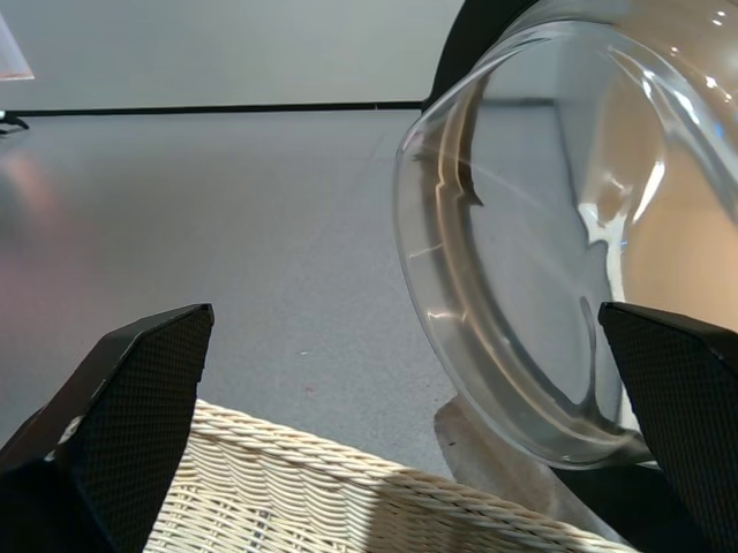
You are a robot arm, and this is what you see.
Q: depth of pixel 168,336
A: 8.9 cm.
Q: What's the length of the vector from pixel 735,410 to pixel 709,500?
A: 1.8 cm.
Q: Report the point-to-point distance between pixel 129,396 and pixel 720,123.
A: 22.0 cm.
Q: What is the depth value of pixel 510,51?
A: 26.0 cm.
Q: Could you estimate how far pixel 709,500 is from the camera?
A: 7.5 cm.
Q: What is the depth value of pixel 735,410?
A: 7.0 cm.
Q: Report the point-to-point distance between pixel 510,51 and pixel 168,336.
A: 25.4 cm.
